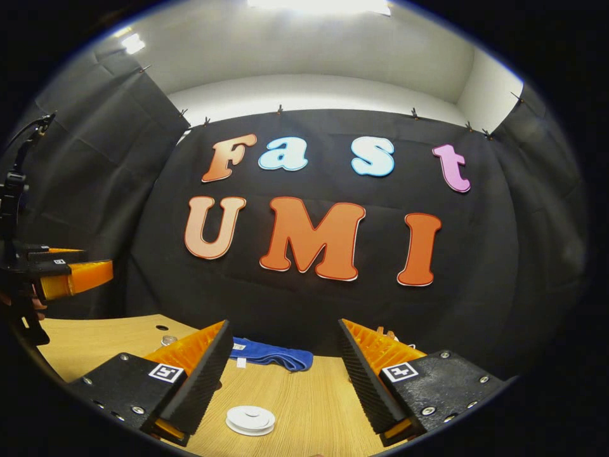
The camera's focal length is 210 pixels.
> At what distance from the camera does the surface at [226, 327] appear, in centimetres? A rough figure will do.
approx. 12 centimetres
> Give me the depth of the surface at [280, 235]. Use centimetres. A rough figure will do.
approx. 72 centimetres
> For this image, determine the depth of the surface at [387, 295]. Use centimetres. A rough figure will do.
approx. 60 centimetres
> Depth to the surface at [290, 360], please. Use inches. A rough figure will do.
approx. 20 inches
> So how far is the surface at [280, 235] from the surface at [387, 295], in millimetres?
approx. 449 millimetres
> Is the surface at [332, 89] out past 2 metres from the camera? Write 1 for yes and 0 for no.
0
